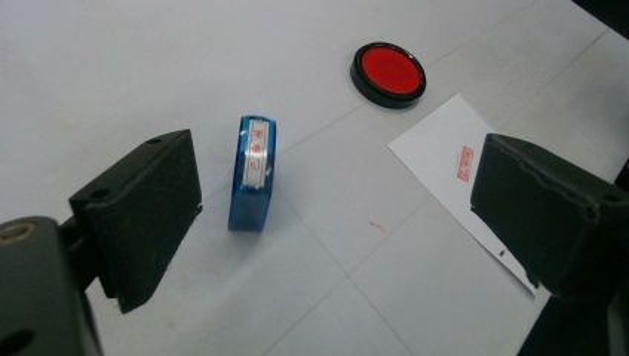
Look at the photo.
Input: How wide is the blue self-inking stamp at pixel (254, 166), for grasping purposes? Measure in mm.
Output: 19 mm
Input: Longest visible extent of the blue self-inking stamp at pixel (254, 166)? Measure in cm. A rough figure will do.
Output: 7 cm
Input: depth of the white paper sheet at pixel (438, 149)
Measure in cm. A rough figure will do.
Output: 27 cm
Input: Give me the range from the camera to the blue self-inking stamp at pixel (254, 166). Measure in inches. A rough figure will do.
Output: 7 in
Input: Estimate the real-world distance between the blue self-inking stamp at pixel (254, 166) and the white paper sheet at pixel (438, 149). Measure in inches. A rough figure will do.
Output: 7 in
